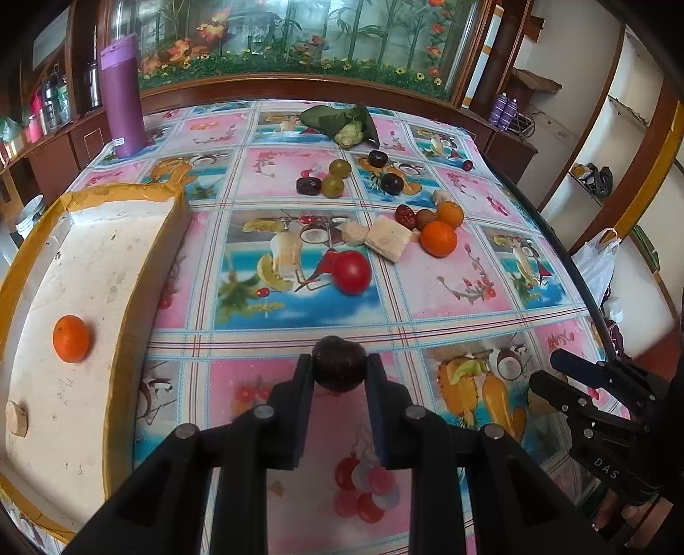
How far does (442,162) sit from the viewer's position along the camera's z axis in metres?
0.395

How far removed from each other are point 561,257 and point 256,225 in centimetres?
44.9

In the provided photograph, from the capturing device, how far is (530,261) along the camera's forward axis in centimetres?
27.9

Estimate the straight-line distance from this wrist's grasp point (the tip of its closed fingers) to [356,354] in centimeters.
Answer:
2.0

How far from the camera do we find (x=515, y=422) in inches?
6.05

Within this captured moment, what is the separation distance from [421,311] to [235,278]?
147 mm

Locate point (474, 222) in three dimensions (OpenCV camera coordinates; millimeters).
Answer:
(175, -93, 296)

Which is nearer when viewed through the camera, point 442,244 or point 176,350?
point 176,350

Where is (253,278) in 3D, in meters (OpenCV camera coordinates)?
(-0.064, -0.012, 0.192)

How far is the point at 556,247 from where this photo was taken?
32.2 centimetres

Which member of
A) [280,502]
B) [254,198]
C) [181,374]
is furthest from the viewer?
[254,198]

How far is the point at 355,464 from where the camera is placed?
129 millimetres

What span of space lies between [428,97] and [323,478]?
4.843 feet

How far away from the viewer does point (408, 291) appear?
0.210 m

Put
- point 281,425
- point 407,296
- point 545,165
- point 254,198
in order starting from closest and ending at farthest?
point 281,425 < point 407,296 < point 254,198 < point 545,165

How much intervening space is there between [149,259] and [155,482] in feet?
0.465

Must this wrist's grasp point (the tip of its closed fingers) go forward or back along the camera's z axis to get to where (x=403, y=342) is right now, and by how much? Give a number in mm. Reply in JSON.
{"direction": "forward", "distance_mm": 52}

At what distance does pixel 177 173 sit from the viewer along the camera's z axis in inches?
10.26

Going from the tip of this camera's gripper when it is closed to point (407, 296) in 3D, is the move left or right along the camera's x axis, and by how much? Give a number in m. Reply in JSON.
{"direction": "right", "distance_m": 0.056}

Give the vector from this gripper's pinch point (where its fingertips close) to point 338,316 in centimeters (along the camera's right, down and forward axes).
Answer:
(0.1, -1.9, 5.5)

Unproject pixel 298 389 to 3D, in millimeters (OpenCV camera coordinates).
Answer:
(-13, 33, 86)

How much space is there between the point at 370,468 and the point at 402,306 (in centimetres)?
12.1

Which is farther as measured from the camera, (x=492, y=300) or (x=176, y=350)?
(x=492, y=300)

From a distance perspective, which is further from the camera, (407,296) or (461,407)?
(407,296)

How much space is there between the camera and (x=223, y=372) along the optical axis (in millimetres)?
148

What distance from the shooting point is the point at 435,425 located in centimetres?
6.6

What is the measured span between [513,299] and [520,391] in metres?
0.101
